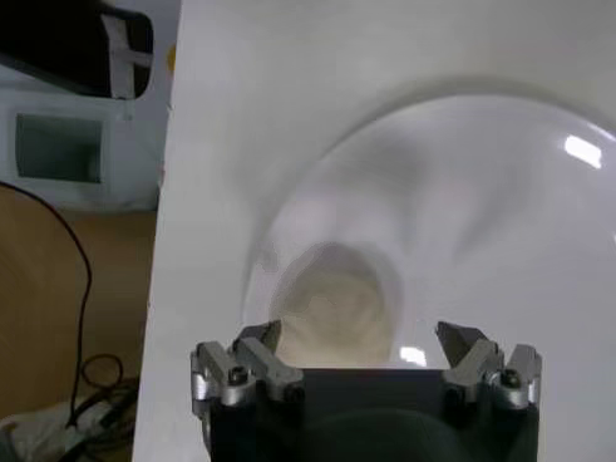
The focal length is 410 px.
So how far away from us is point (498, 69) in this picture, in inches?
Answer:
From the viewpoint of this photo, point (498, 69) is 11 in away.
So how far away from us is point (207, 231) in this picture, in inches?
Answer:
From the viewpoint of this photo, point (207, 231) is 12 in away.
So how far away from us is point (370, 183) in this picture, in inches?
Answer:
From the viewpoint of this photo, point (370, 183) is 11 in away.
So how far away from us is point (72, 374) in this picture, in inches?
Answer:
From the viewpoint of this photo, point (72, 374) is 43 in away.
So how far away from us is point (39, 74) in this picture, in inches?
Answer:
From the viewpoint of this photo, point (39, 74) is 29 in away.
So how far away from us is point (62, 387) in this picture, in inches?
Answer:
From the viewpoint of this photo, point (62, 387) is 43 in away.
